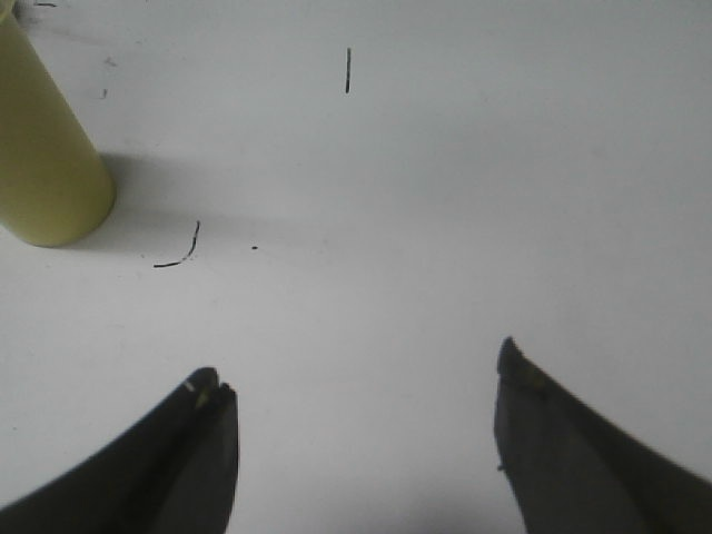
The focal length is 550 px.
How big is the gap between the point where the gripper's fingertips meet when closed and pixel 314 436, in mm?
179

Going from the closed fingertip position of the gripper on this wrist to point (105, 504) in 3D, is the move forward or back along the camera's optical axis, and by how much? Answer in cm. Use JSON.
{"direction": "back", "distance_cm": 4.9}

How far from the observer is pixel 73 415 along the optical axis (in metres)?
0.278

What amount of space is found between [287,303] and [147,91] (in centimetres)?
17.0

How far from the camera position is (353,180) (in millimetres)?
345

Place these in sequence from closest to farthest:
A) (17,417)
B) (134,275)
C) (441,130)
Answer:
(17,417)
(134,275)
(441,130)

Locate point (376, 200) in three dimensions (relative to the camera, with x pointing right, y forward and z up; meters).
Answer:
(0.015, 0.341, 0.033)

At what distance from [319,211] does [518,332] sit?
0.136m

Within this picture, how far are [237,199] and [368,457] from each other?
166 millimetres

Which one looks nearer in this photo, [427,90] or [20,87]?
[20,87]

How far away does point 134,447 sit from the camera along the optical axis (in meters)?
0.081

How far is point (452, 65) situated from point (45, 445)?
33.8cm

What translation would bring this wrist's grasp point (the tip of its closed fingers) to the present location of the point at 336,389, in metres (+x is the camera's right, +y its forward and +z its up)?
(-0.012, 0.177, -0.041)

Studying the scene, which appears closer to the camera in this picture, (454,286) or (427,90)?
(454,286)

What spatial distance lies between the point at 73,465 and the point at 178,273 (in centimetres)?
10.8

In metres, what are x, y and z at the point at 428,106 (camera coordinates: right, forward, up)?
(0.052, 0.372, 0.100)

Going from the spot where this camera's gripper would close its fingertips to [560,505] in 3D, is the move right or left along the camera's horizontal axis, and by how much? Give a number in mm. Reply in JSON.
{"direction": "right", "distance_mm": 29}

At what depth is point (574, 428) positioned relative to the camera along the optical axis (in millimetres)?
84

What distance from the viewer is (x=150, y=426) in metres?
0.088

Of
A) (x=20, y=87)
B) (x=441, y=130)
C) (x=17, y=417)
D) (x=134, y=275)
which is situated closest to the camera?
(x=20, y=87)

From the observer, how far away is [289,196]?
1.104 ft

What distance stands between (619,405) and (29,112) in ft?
1.053

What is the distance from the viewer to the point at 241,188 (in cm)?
33.6

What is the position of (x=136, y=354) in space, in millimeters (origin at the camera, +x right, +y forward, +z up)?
(-115, 292, -53)

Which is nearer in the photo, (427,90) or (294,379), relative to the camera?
(294,379)

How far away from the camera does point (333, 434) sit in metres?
0.284

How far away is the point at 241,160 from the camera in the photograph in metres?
0.343
